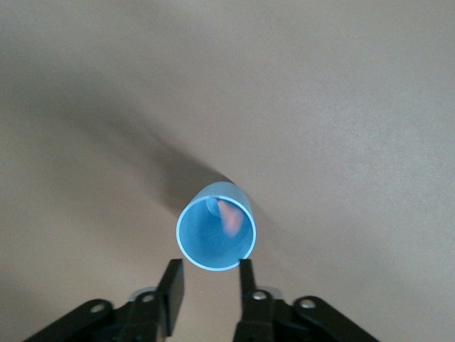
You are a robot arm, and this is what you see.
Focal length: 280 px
Moving straight along its axis, the tool tip reaches the level of the cup @ (215, 224) after 18.4 cm.
